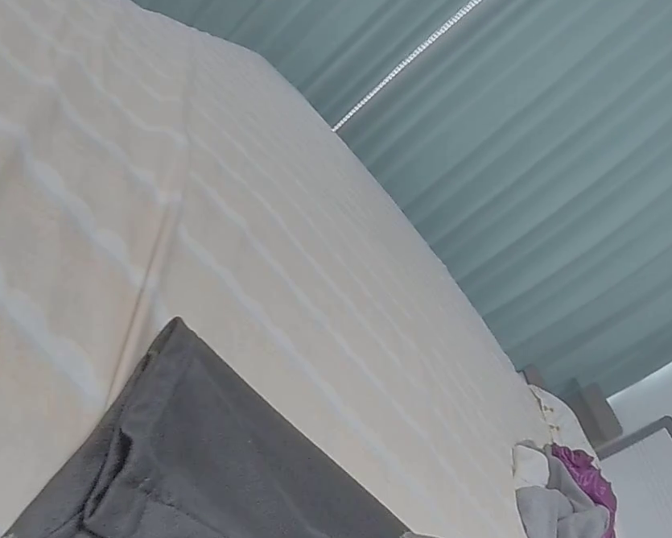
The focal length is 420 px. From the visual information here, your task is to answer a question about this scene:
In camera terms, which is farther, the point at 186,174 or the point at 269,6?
the point at 269,6

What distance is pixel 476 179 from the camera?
1630 millimetres

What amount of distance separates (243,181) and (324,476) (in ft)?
0.97

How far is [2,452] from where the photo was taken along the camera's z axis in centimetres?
10.0

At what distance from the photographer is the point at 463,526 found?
0.38 meters

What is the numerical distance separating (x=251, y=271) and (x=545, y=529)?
600 mm

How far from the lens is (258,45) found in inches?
61.25

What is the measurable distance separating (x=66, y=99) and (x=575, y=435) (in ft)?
5.27

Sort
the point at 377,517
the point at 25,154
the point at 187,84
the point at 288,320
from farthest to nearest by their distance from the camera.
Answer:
1. the point at 187,84
2. the point at 288,320
3. the point at 377,517
4. the point at 25,154

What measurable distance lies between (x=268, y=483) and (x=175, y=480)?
0.06 meters

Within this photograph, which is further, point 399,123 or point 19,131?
point 399,123

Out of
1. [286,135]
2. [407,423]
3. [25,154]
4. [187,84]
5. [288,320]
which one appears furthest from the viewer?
[286,135]

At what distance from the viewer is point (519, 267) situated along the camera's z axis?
5.647 feet

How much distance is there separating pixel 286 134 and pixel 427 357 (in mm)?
445

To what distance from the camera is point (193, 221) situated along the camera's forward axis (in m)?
0.30

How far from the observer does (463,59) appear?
59.17 inches

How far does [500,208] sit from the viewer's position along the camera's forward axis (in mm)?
1655

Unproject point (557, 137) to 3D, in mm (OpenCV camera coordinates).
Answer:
(839, -499, 1547)

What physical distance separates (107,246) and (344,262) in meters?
0.34

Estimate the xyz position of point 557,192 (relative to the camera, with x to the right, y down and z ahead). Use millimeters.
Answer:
(858, -305, 1611)

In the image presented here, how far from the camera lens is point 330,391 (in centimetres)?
31.1

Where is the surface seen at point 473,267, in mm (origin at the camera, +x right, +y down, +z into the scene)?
(558, -14, 1737)
